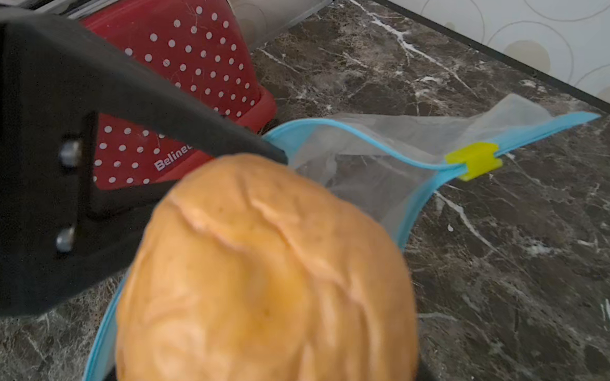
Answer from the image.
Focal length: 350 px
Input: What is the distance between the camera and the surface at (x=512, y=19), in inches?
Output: 17.9 in
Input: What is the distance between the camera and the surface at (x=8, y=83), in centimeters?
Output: 6.1 cm
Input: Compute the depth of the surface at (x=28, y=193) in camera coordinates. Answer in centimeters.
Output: 7.1 cm
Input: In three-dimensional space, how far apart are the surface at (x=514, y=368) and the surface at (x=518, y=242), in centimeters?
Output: 9.7 cm
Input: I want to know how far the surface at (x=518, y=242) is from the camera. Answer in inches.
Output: 13.3 in
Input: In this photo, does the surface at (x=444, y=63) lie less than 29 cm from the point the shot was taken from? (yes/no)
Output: no
